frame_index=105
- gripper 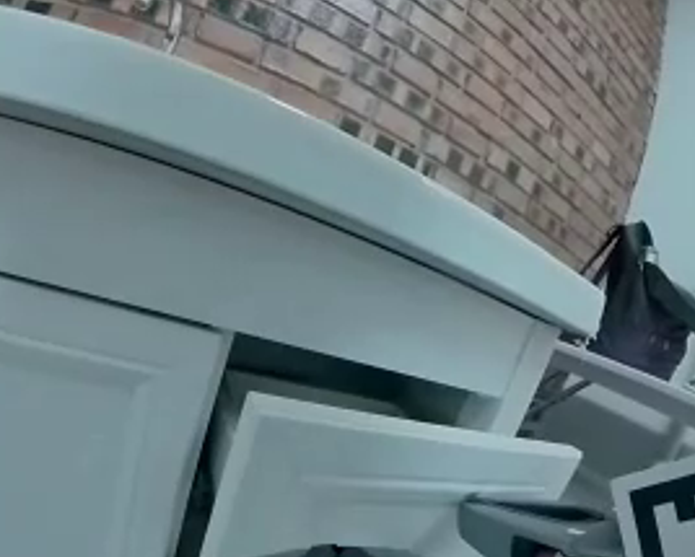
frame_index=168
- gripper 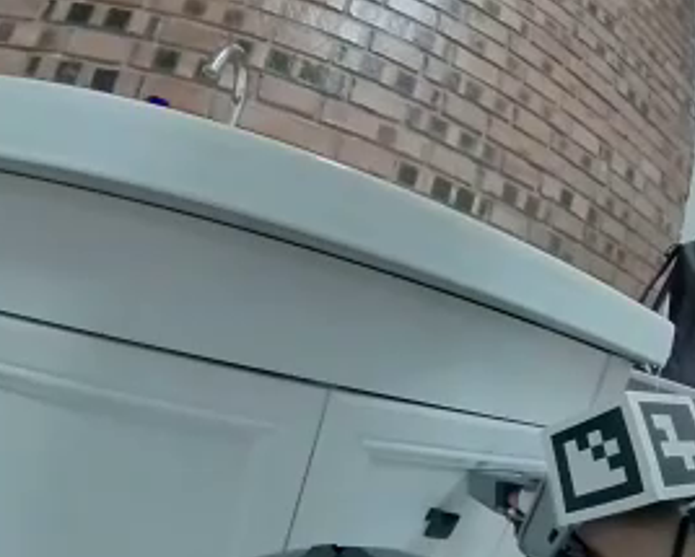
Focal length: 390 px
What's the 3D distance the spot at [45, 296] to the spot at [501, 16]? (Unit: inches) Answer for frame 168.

Roughly 42.6 inches.

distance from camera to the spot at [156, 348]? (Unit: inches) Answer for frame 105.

Roughly 9.5 inches.

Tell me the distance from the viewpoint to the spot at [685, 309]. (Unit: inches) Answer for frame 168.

Roughly 27.2 inches.

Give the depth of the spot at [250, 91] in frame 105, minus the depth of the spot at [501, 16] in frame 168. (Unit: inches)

-26.0 inches.

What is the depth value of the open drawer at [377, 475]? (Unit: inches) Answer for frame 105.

Roughly 7.7 inches.

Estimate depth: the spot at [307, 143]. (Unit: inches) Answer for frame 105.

Roughly 9.1 inches.

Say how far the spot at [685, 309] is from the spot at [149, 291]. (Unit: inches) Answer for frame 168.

Roughly 37.7 inches.

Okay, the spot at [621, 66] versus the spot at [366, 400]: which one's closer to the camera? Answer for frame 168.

The spot at [366, 400].

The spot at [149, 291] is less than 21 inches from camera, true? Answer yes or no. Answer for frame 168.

Yes.

